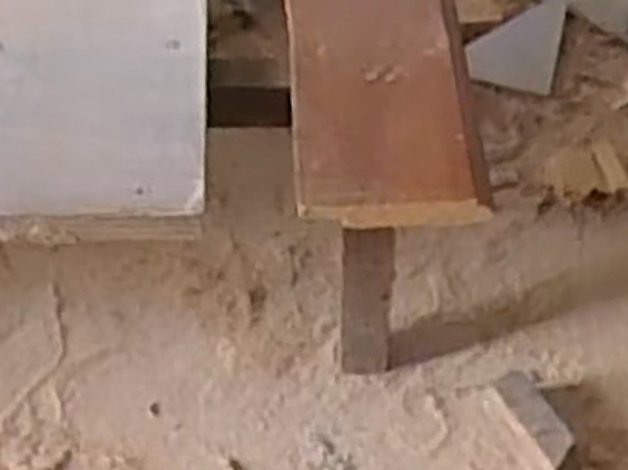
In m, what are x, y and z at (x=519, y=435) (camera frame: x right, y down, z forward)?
(0.112, 0.110, 0.632)

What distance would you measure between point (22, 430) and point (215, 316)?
134mm

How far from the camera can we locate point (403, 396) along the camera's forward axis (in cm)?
67.5

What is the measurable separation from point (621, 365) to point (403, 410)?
0.134 meters

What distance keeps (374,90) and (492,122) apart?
29.9cm

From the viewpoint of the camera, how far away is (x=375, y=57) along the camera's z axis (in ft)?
1.751

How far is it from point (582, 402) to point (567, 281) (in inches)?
3.45

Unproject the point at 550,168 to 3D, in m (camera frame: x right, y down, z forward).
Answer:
(0.154, -0.043, 0.760)

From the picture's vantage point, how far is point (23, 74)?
0.510m

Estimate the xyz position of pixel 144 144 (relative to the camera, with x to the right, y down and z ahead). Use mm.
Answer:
(-73, -39, 490)

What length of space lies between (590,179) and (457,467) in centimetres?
21.6

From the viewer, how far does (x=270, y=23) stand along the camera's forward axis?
86.7cm

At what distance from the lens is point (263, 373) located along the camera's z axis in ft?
2.244

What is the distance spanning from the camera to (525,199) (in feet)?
2.508

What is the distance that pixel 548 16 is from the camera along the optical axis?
33.87 inches

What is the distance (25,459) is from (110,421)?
0.052 meters

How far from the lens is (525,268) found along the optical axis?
2.394ft

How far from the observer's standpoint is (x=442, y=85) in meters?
0.527
